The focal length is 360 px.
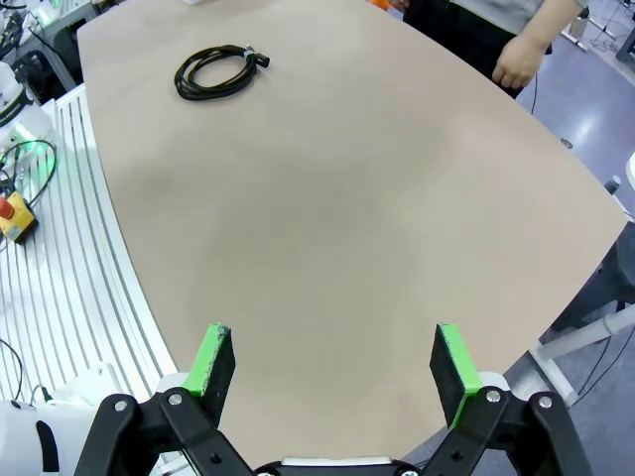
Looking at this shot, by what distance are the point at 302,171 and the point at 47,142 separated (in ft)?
2.386

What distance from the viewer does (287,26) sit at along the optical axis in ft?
1.948

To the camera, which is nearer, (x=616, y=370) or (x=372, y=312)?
(x=372, y=312)

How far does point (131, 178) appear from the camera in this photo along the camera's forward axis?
1.455 feet

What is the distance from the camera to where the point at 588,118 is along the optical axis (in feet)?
5.543

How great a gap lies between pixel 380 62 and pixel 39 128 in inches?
33.12

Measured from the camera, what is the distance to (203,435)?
78 millimetres

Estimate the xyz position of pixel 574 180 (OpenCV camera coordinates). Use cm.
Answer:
(36.6, -9.3, 41.5)

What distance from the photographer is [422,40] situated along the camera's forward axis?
0.560 meters

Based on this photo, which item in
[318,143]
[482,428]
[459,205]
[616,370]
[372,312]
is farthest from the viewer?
[616,370]

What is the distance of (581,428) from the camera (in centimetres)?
96.5

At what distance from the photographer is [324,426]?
1.000 feet

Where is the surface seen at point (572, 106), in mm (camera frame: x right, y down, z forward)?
(1606, -880, 1738)

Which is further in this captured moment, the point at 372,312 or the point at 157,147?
the point at 157,147

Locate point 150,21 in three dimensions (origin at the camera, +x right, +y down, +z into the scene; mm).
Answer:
(-400, -533, 666)

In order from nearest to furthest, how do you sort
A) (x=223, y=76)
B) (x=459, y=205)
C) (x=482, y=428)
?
(x=482, y=428)
(x=459, y=205)
(x=223, y=76)

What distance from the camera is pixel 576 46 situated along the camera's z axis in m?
2.124

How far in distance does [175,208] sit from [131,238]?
0.067 m

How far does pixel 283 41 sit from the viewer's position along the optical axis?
0.569 metres

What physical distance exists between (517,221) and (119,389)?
0.598 meters

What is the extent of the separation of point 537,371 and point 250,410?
1.204m

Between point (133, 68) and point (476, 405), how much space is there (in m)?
0.741

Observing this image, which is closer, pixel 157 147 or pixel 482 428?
pixel 482 428
